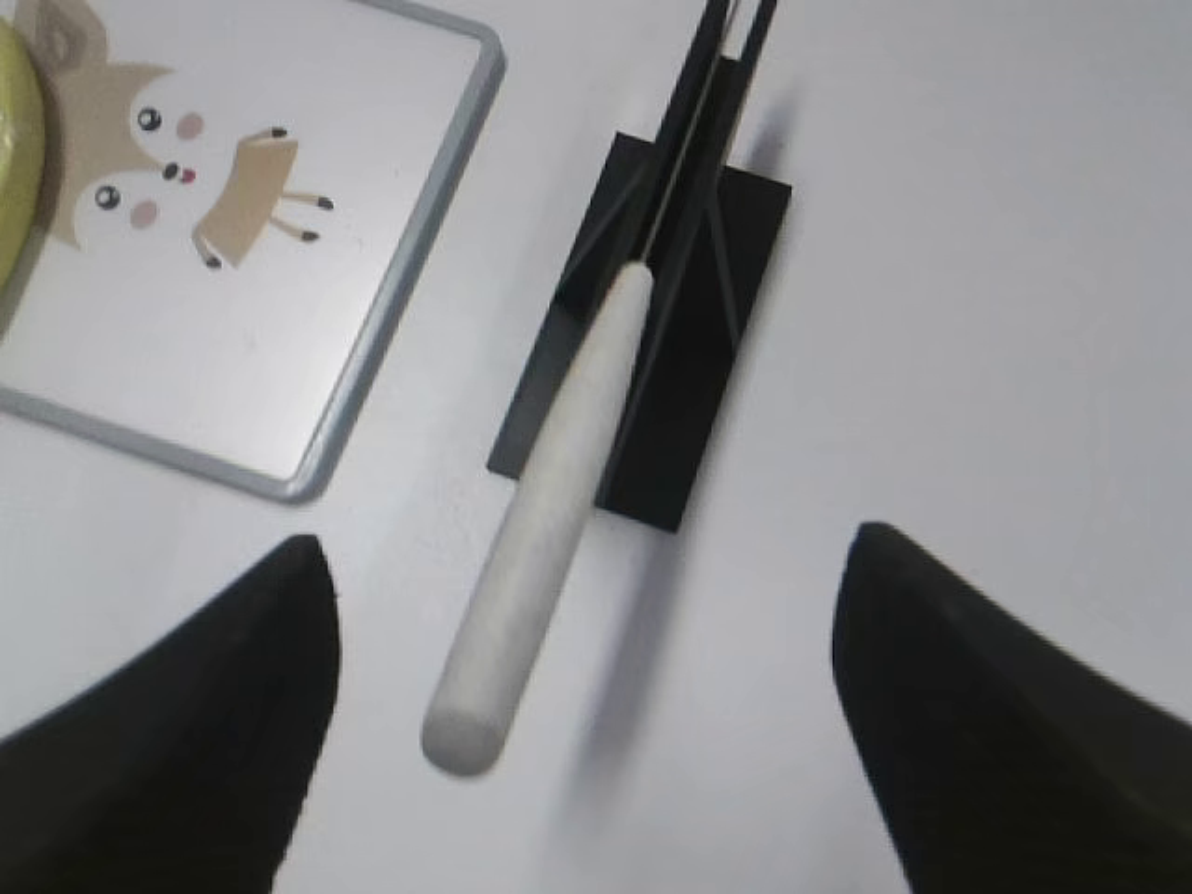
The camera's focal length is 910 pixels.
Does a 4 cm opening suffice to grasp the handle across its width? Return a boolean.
true

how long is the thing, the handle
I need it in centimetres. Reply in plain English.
Roughly 12.5 cm.

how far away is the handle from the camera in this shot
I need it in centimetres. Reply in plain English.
About 20.2 cm.

